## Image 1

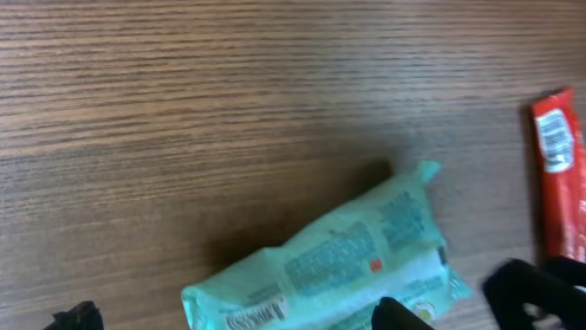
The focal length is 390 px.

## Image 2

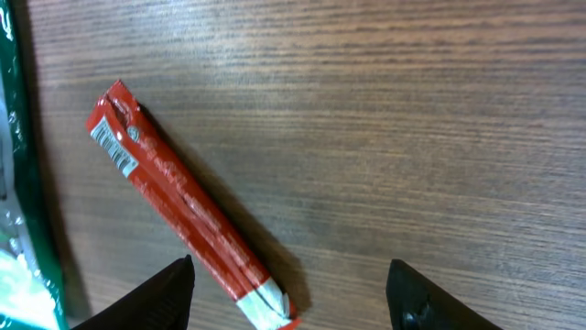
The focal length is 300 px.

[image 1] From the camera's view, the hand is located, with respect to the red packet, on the left.
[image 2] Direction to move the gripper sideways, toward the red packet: left.
